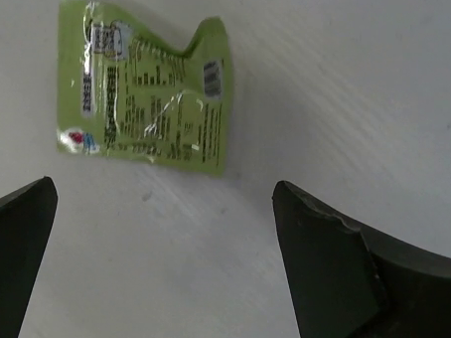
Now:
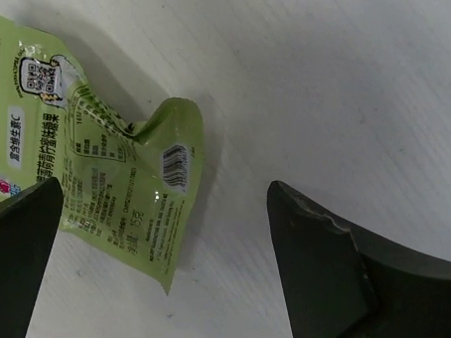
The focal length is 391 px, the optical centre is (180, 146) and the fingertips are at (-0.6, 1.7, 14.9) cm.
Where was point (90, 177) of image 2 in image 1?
[150, 104]
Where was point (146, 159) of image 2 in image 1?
[192, 74]
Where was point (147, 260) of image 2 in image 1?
[201, 162]
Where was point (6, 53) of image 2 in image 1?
[78, 26]
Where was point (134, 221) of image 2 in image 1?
[186, 131]
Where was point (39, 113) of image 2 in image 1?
[104, 68]
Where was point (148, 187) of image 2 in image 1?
[194, 101]
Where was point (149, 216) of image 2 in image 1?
[197, 124]
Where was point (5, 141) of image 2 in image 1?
[79, 97]
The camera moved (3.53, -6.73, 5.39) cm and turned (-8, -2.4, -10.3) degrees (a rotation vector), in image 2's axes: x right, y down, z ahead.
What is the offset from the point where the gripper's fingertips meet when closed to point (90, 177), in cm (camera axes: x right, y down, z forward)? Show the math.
Same point in image 1: (150, 104)
Lens distortion: small
Without the rotation = (150, 104) rotated by (8, 2.4, 10.3) degrees = (179, 45)
Shift in y = 45 - 177 = -132 px
Pixels from centre = 45 - 146 = -101 px
Depth = (focal length * move down - pixels from centre * move ahead) / shift = (391 * (-6.73) - (-101) * 5.39) / (-132) = (-2631.43 - (-544.39)) / (-132) = -2087.04 / (-132) = 15.8 cm
Right of the camera = (x - centre x) * depth / focal length = (90 - 180) * 15.8 / 391 = -3.6 cm
Down from the camera = (y - centre y) * depth / focal length = (177 - 146) * 15.8 / 391 = 1.3 cm
Offset = (right, down, depth) - fingertips = (-3.6, 1.3, 15.8) - (-0.6, 1.7, 14.9) = (-3.0, -0.4, 0.9) cm
Would closing now pinch that exact spot? maybe
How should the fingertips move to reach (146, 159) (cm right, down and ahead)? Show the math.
Same point in image 1: (192, 74)
Lens distortion: small
Without the rotation = (192, 74) rotated by (8, 2.4, 10.3) degrees = (227, 21)
Shift in y = 21 - 159 = -138 px
Pixels from centre = 21 - 146 = -125 px
Depth = (focal length * move down - pixels from centre * move ahead) / shift = (391 * (-6.73) - (-125) * 5.39) / (-138) = (-2631.43 - (-673.75)) / (-138) = -1957.68 / (-138) = 14.2 cm
Right of the camera = (x - centre x) * depth / focal length = (146 - 180) * 14.2 / 391 = -1.2 cm
Down from the camera = (y - centre y) * depth / focal length = (159 - 146) * 14.2 / 391 = 0.5 cm
Offset = (right, down, depth) - fingertips = (-1.2, 0.5, 14.2) - (-0.6, 1.7, 14.9) = (-0.6, -1.2, -0.7) cm
Would closing now pinch that exact spot? maybe
